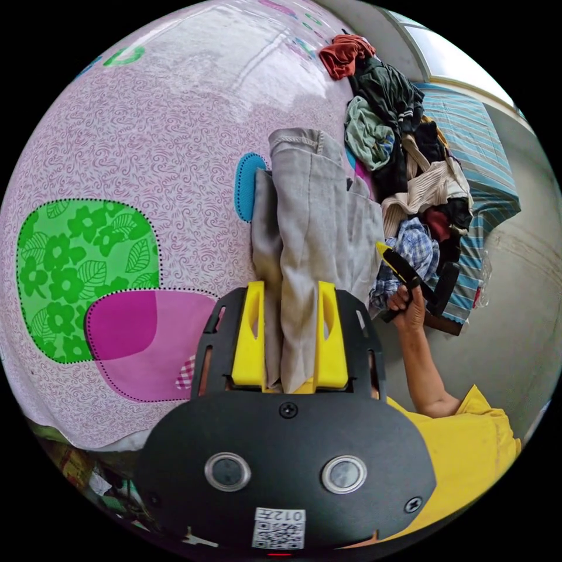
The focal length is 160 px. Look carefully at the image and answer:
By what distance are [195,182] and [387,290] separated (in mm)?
568

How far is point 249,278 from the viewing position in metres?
0.16

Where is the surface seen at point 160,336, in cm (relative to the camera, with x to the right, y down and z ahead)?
(-10.1, 4.3, 11.1)

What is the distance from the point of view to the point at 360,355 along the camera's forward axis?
70mm

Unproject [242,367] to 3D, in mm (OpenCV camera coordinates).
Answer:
(-18, 36, 66)

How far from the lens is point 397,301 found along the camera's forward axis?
0.970 ft

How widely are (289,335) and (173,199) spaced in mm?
164

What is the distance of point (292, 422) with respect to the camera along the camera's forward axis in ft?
0.14

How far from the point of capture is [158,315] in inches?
4.22

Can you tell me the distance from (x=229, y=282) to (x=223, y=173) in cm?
9.7

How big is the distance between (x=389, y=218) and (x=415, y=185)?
212 mm

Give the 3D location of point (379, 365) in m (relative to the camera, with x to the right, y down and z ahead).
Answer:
(0.046, 0.038, 0.065)

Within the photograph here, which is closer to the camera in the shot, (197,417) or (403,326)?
(197,417)

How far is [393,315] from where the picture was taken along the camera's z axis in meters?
0.31

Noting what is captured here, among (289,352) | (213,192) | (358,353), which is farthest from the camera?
(289,352)

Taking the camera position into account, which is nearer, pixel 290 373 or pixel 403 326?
pixel 290 373

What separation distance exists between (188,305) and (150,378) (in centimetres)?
8.4

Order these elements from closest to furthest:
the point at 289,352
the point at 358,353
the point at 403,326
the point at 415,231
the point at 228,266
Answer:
1. the point at 358,353
2. the point at 228,266
3. the point at 289,352
4. the point at 403,326
5. the point at 415,231

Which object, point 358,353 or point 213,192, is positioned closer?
point 358,353

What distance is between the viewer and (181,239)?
108mm

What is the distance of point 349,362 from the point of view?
0.222 feet

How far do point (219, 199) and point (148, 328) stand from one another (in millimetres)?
119

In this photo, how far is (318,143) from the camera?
0.398ft
